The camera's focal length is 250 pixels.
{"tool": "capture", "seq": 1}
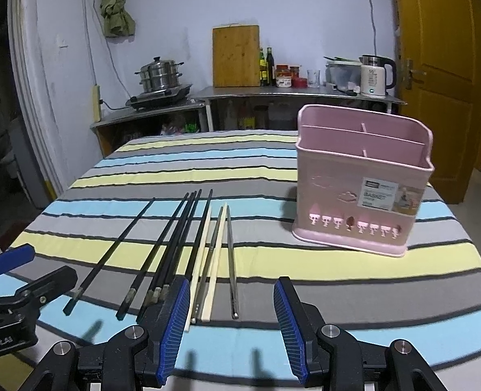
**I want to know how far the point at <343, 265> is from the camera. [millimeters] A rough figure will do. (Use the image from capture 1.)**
approximately 242 mm

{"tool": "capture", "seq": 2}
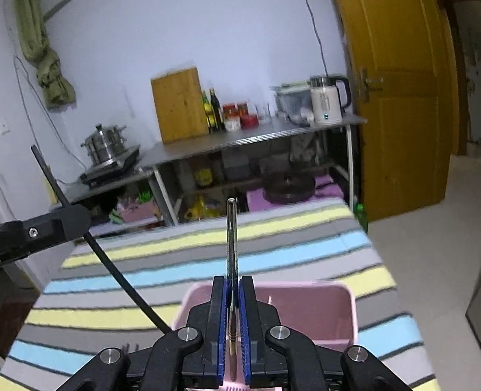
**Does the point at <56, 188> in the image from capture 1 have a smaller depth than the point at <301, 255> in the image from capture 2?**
no

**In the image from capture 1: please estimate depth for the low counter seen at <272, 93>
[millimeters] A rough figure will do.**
approximately 1227 mm

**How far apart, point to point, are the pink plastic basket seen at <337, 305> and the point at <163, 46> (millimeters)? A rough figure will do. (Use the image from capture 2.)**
approximately 1645 mm

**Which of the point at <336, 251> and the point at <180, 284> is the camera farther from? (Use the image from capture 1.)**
the point at <336, 251>

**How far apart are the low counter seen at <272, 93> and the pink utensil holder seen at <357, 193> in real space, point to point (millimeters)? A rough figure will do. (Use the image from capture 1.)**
approximately 1128 mm

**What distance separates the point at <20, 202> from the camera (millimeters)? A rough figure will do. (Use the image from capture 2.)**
approximately 972 mm

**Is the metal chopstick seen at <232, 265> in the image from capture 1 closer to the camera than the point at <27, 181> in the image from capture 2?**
yes

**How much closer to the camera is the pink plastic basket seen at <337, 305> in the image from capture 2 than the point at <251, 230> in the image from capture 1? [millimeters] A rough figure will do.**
112 mm

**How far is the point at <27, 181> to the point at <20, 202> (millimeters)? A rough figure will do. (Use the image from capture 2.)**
approximately 133 mm

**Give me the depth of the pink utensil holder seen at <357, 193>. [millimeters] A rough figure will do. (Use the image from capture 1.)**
approximately 233 mm

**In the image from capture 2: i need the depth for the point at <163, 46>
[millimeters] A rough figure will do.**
approximately 1329 mm

